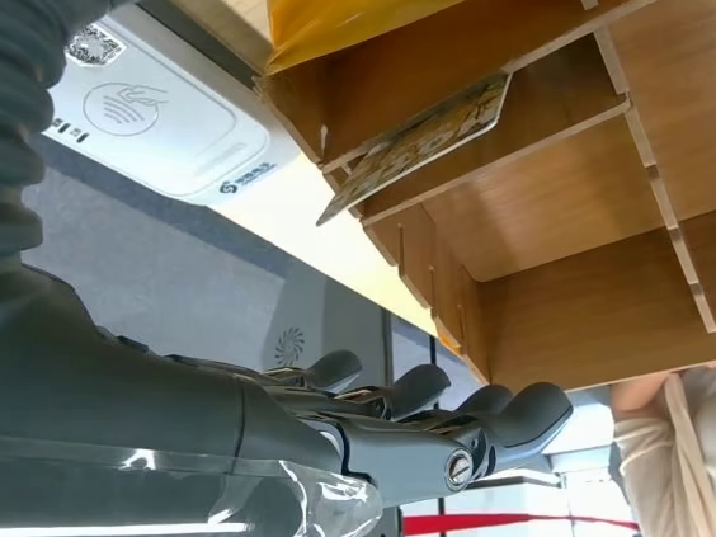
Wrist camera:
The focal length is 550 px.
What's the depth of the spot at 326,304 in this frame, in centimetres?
approx. 123.7 centimetres
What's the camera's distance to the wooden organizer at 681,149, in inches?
approx. 8.1 inches
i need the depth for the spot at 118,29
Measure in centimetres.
approx. 21.0 centimetres
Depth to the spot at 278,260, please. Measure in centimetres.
approx. 193.9 centimetres
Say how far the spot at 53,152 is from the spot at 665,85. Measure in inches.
approx. 60.9 inches
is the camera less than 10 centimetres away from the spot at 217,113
no
